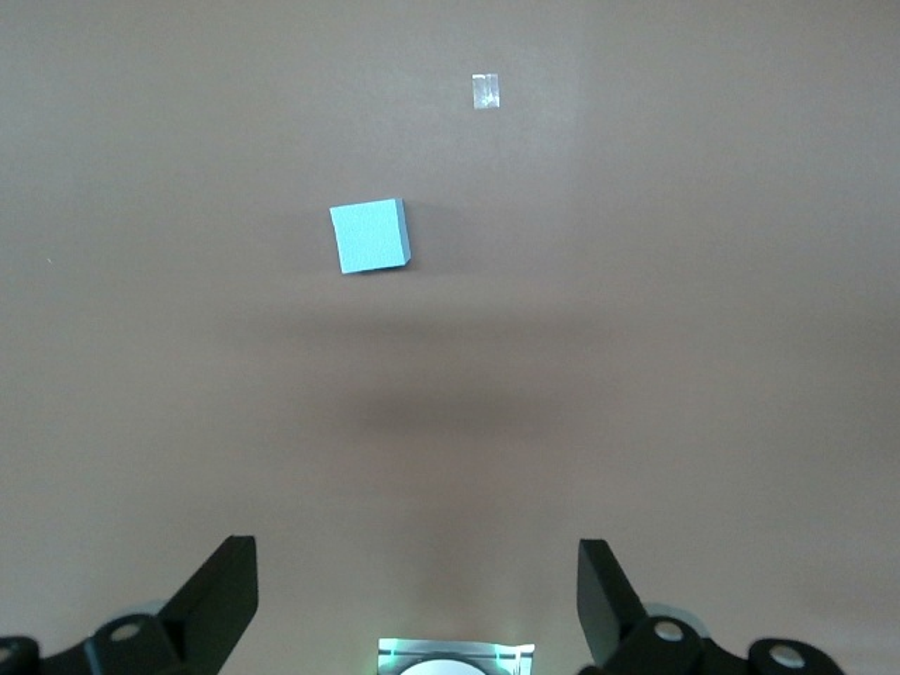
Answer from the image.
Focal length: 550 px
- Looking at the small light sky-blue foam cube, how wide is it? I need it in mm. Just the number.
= 65
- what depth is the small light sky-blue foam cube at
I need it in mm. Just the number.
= 499
